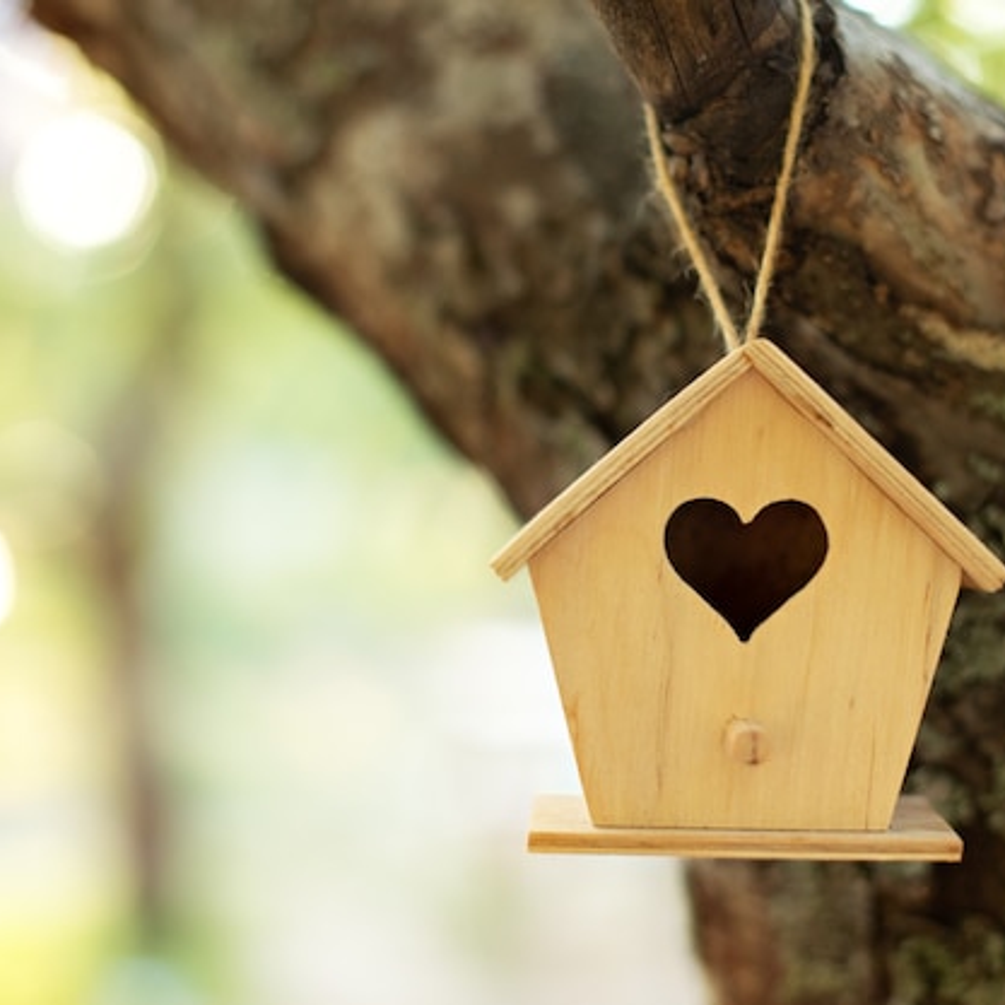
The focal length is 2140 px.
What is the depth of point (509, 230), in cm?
65.4
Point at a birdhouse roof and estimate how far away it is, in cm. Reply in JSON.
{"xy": [806, 408], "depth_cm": 46.9}
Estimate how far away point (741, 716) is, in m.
0.483
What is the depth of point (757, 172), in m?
0.490
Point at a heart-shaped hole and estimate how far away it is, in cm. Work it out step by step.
Pixel: (745, 555)
Edge pixels: (663, 550), (825, 560)
Size in pixels = √((825 − 663)² + (560 − 550)²) = 162 px
Physical size ≈ 4.0 cm
Depth = focal length × physical size / size in pixels = 2140 × 4.0 / 162 = 52.8 cm
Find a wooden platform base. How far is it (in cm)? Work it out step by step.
Pixel: (741, 844)
Edge pixels: (529, 835), (958, 839)
Size in pixels = √((958 − 529)² + (839 − 835)²) = 429 px
Physical size ≈ 9.5 cm
Depth = focal length × physical size / size in pixels = 2140 × 9.5 / 429 = 47.4 cm
